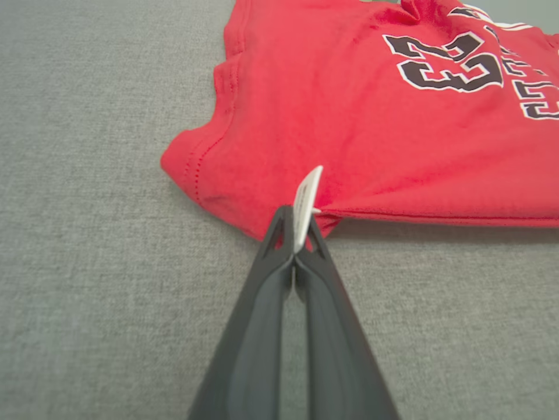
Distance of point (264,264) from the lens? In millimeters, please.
Roughly 78 millimeters
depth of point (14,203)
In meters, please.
Roughly 0.116 meters
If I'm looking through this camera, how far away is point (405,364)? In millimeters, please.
Roughly 100 millimeters
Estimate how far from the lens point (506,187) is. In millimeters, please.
Roughly 131 millimeters
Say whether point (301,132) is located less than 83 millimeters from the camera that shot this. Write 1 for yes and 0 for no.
0
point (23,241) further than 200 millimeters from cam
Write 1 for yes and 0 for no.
0
